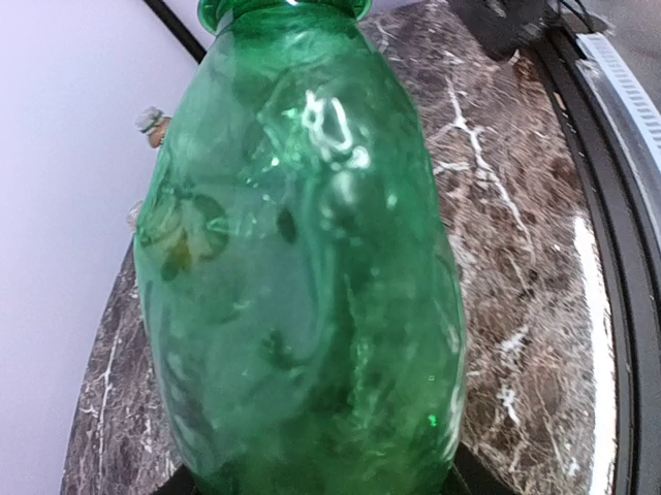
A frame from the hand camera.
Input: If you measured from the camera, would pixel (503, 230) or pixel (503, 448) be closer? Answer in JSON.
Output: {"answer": "pixel (503, 448)"}
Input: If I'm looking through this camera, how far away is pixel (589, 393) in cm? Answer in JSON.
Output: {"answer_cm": 18.7}
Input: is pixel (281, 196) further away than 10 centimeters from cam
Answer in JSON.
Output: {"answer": false}
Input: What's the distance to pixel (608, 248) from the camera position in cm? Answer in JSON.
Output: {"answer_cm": 22.5}
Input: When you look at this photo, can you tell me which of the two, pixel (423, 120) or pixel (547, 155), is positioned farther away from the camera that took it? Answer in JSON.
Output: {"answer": "pixel (423, 120)"}
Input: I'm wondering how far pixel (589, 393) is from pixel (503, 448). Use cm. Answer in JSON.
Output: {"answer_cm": 7.3}
